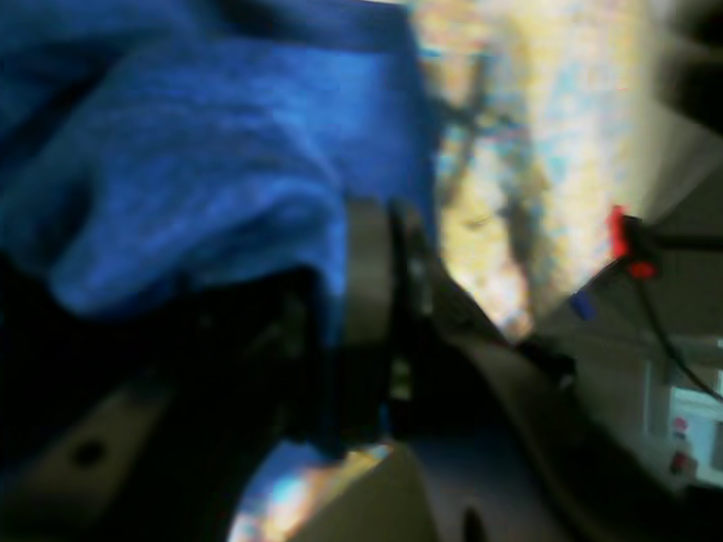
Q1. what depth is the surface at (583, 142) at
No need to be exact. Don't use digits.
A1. Fifty-one centimetres

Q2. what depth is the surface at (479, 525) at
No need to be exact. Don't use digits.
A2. Eight centimetres

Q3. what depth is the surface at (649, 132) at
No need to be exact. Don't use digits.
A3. Seventy centimetres

